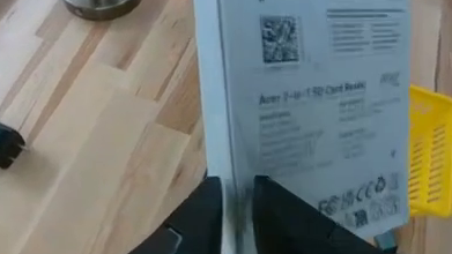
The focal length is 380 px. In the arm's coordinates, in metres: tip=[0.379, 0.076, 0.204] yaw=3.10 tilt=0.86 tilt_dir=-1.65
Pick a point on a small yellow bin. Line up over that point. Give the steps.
Small yellow bin: at (434, 106)
Going straight down, the gripper lands at: (244, 196)
Offset right in the image ≈ 0.202 m
Offset up in the image ≈ 0.150 m
Image right, in the arm's axes = (cos(yaw), sin(yaw)) = (cos(3.10), sin(3.10)) = (-0.999, 0.042)
Image up, in the arm's axes = (-sin(yaw), cos(yaw)) = (-0.042, -0.999)
Move = offset right * image right + offset up * image up = 0.202 * (-0.999, 0.042) + 0.150 * (-0.042, -0.999) = (-0.208, -0.141) m
New position = tip + move = (0.379, 0.076) + (-0.208, -0.141) = (0.171, -0.065) m
Distance to move = sqrt((-0.208)^2 + (-0.141)^2) = 0.251 m
Lined up before moving (within 0.02 m)? 0.251 >= 0.02, so no
